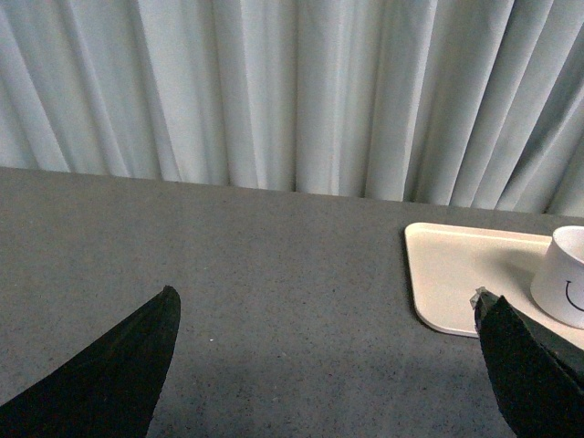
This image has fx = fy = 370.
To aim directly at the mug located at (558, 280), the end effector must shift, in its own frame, down.
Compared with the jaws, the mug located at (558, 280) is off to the right.
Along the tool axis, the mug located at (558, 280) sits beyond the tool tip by 23.6 cm.
